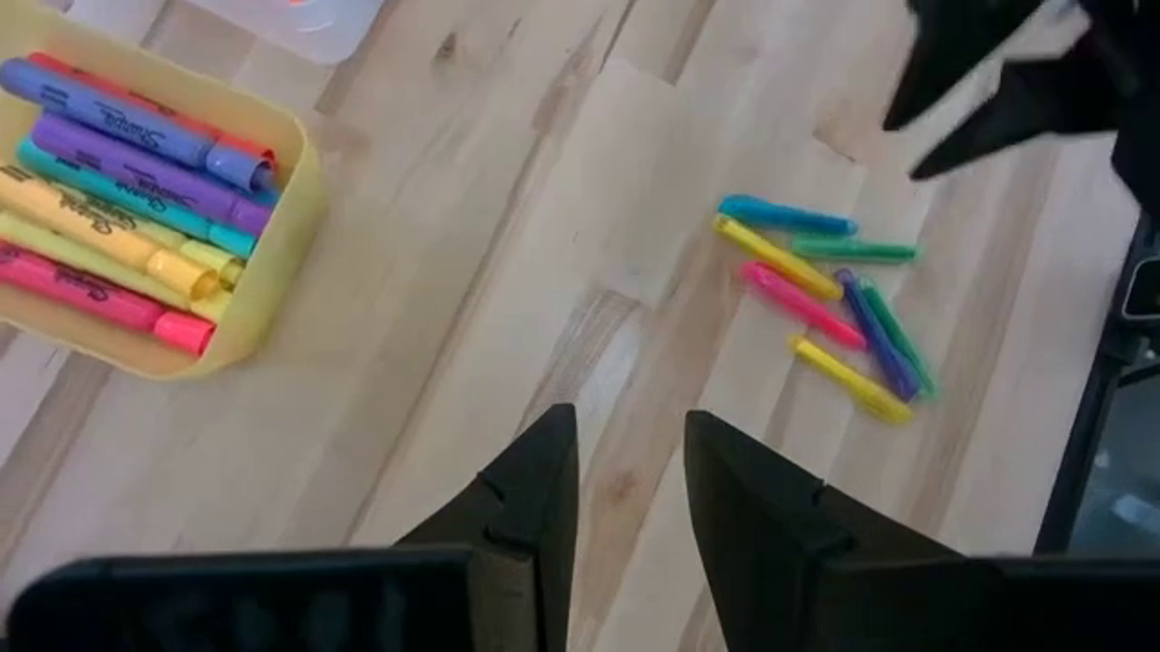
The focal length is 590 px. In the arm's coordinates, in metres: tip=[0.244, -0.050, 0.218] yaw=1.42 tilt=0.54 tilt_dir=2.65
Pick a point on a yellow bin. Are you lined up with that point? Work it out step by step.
Yellow bin: at (98, 335)
Where the gripper would land: (527, 427)
Offset right in the image ~ -0.204 m
Offset up in the image ~ 0.043 m
Image right, in the arm's axes = (cos(yaw), sin(yaw)) = (cos(1.42), sin(1.42)) = (0.150, 0.989)
Image up, in the arm's axes = (-sin(yaw), cos(yaw)) = (-0.989, 0.150)
Move = offset right * image right + offset up * image up = -0.204 * (0.150, 0.989) + 0.043 * (-0.989, 0.150) = (-0.073, -0.195) m
Target = tip + move = (0.244, -0.050) + (-0.073, -0.195) = (0.171, -0.245) m
Distance to move = sqrt((-0.073)**2 + (-0.195)**2) = 0.208 m
Lined up (within 0.02 m)? 0.208 >= 0.02, so no
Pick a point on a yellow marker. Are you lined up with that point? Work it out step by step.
Yellow marker: at (783, 261)
Where the gripper would land: (527, 427)
Offset right in the image ~ 0.146 m
Offset up in the image ~ 0.095 m
Image right, in the arm's axes = (cos(yaw), sin(yaw)) = (cos(1.42), sin(1.42)) = (0.150, 0.989)
Image up, in the arm's axes = (-sin(yaw), cos(yaw)) = (-0.989, 0.150)
Move = offset right * image right + offset up * image up = 0.146 * (0.150, 0.989) + 0.095 * (-0.989, 0.150) = (-0.072, 0.159) m
Target = tip + move = (0.244, -0.050) + (-0.072, 0.159) = (0.172, 0.109) m
Distance to move = sqrt((-0.072)**2 + 0.159**2) = 0.175 m
Lined up (within 0.02 m)? 0.175 >= 0.02, so no
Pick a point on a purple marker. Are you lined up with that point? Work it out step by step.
Purple marker: at (69, 142)
Where the gripper would land: (527, 427)
Offset right in the image ~ -0.217 m
Offset up in the image ~ 0.131 m
Image right, in the arm's axes = (cos(yaw), sin(yaw)) = (cos(1.42), sin(1.42)) = (0.150, 0.989)
Image up, in the arm's axes = (-sin(yaw), cos(yaw)) = (-0.989, 0.150)
Move = offset right * image right + offset up * image up = -0.217 * (0.150, 0.989) + 0.131 * (-0.989, 0.150) = (-0.162, -0.195) m
Target = tip + move = (0.244, -0.050) + (-0.162, -0.195) = (0.082, -0.245) m
Distance to move = sqrt((-0.162)**2 + (-0.195)**2) = 0.254 m
Lined up (within 0.02 m)? 0.254 >= 0.02, so no
